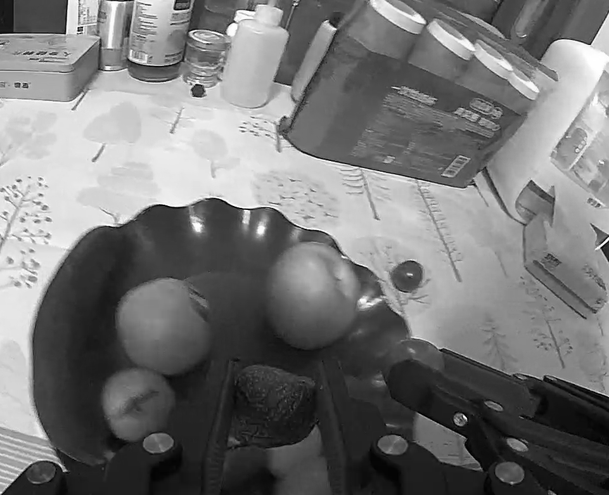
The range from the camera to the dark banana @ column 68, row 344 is 15.7cm.
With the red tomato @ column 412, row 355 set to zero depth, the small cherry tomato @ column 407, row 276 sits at 16.2cm.
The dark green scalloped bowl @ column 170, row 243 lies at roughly 26.0cm from the camera.
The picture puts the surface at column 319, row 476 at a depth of 15.6cm.
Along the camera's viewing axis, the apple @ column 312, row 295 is 21.7cm out.
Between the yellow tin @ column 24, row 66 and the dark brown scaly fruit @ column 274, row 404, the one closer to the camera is the dark brown scaly fruit.
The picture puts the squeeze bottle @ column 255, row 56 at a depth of 41.1cm.
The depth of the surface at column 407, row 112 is 38.2cm.
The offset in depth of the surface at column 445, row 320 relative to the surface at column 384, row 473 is 26.3cm.
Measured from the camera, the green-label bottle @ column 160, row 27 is 37.9cm away.
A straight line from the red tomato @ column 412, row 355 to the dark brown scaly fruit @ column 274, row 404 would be 7.5cm long.
